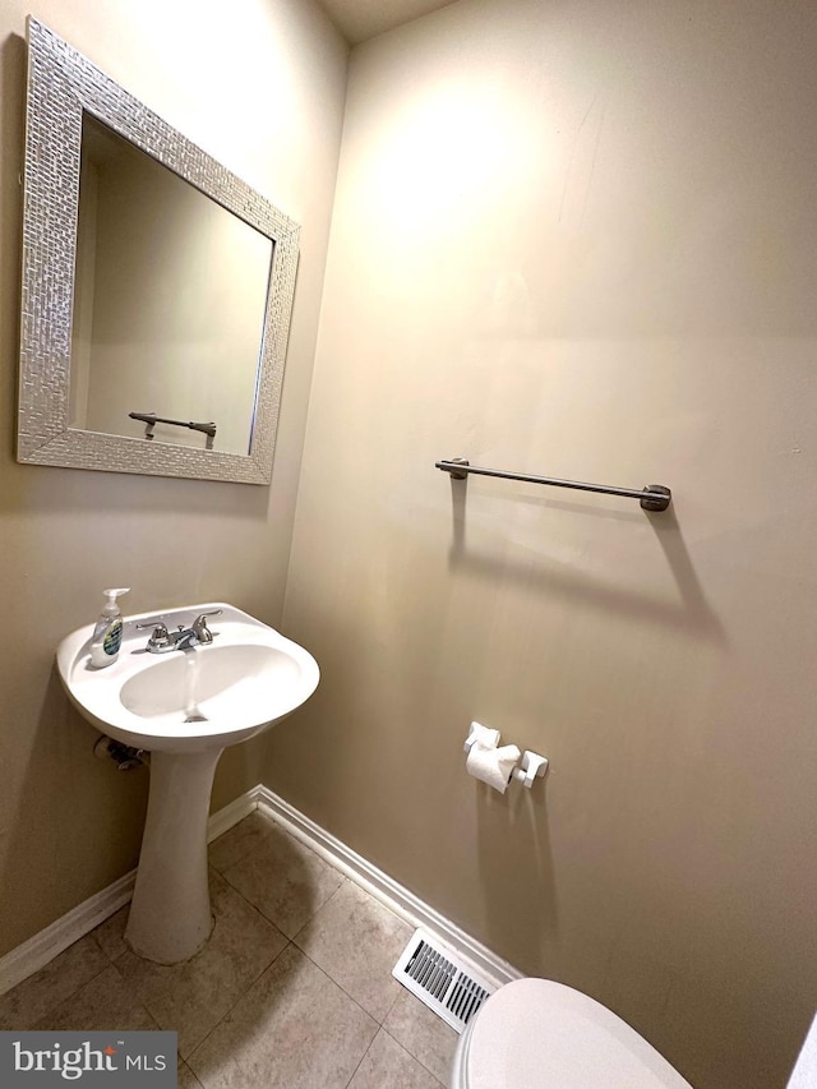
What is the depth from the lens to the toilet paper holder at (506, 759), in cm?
105.0
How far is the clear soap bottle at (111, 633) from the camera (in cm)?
93.4
